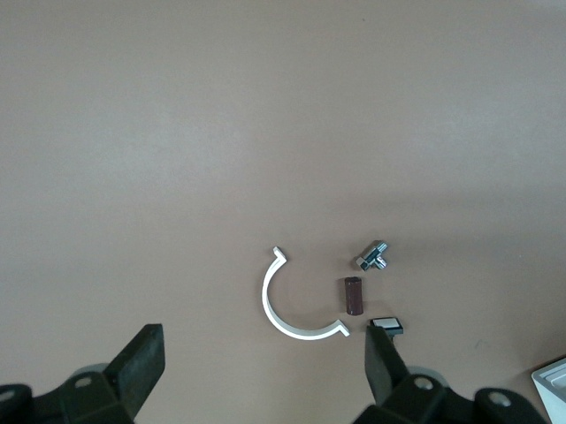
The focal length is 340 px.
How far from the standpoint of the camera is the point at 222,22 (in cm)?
55.1

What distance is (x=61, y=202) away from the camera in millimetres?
588

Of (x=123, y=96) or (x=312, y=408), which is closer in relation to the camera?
(x=123, y=96)

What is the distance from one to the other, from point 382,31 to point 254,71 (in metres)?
0.219

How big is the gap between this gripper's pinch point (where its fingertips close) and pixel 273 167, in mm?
442

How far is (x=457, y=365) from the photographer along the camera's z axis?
628mm

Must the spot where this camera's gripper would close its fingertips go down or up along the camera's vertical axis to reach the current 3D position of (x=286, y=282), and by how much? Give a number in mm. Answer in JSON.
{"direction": "down", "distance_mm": 55}

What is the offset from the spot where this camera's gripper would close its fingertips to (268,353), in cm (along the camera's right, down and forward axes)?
(-2.1, 19.0, 46.0)

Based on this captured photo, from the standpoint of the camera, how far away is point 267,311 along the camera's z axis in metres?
0.593

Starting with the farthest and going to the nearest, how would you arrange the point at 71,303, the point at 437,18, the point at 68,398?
the point at 71,303, the point at 437,18, the point at 68,398

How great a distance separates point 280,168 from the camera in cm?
58.2

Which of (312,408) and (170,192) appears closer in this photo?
(170,192)

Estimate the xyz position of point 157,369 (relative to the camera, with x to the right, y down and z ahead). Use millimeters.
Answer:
(-55, 66, 146)

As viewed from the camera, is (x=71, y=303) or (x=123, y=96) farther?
(x=71, y=303)

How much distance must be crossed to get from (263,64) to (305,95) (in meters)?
0.086

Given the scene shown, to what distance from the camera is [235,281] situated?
607mm

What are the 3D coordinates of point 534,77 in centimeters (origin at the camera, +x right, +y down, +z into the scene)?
(41.3, -23.0, 56.4)

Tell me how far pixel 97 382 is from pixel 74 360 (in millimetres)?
653

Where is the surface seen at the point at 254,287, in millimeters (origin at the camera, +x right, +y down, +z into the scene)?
(-56, 127, 608)

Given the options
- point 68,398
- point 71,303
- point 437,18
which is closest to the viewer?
point 68,398

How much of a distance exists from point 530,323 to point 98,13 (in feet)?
3.007

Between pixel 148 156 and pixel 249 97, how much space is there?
0.652ft

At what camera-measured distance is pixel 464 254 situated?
60.2cm

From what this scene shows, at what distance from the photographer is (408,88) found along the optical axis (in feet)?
1.856

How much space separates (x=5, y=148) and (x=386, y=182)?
649 millimetres

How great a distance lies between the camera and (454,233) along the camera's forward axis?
0.597 meters

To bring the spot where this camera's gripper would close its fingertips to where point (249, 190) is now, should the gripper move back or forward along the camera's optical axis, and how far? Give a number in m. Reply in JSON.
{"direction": "forward", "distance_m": 0.422}
